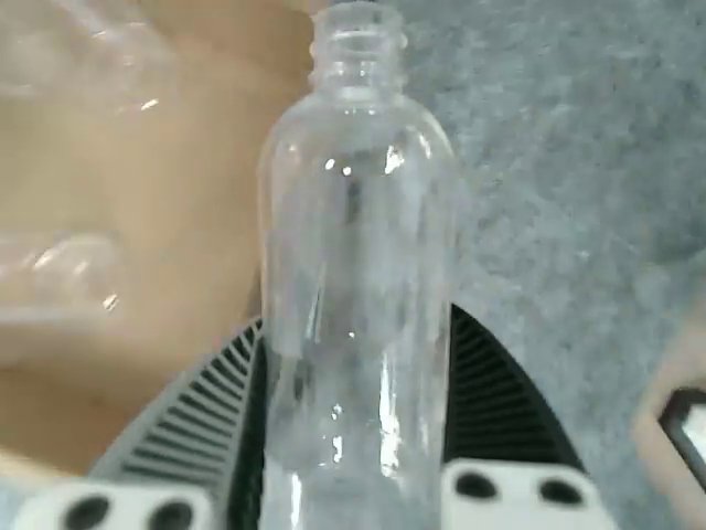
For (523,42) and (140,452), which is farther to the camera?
(523,42)

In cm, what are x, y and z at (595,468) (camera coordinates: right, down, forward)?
(8.4, 6.9, 17.4)

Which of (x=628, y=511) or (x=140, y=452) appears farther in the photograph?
(x=628, y=511)

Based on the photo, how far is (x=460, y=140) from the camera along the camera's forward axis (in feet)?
0.571

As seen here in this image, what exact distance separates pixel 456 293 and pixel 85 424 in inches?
5.46

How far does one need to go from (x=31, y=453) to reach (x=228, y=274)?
3.27 inches

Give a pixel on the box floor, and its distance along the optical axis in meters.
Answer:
(134,221), 0.190 meters

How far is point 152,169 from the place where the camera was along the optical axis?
18.8 cm

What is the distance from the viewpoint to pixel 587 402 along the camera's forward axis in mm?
173

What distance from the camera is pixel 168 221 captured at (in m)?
0.189

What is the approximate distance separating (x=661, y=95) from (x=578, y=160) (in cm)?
3.4

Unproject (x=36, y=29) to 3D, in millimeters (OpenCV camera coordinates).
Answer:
(-119, -90, 187)

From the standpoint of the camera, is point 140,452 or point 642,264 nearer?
point 140,452

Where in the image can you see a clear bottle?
[355,221]

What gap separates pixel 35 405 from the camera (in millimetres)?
173

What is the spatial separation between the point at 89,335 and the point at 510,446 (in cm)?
16.6

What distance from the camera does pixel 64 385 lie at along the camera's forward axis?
0.191m

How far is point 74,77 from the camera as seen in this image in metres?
0.189

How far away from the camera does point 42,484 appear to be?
14.7 cm
